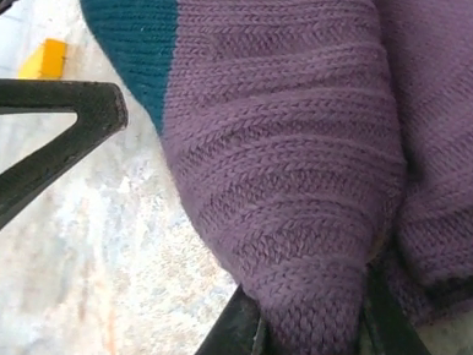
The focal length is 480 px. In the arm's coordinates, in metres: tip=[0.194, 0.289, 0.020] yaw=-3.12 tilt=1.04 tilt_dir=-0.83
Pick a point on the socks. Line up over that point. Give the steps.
Socks: at (273, 124)
Where the gripper would land: (380, 280)
Error right in the image ≈ 0.011 m (measured parallel to the ground, though from here the point appears left of the landing spot)
Error up in the image ≈ 0.029 m
Image right, in the arm's axes = (cos(yaw), sin(yaw)) = (cos(-3.12), sin(-3.12)) = (-1.000, -0.022)
Image up, in the arm's axes = (-sin(yaw), cos(yaw)) = (0.022, -1.000)
Move = error right × image right + error up × image up = 0.011 × (-1.000, -0.022) + 0.029 × (0.022, -1.000) = (-0.010, -0.029) m
New position = tip + move = (0.194, 0.289) + (-0.010, -0.029) = (0.184, 0.260) m
Length of the move = √((-0.010)² + (-0.029)²) = 0.031 m
Lined up before moving (within 0.02 m)? 0.031 ≥ 0.02, so no
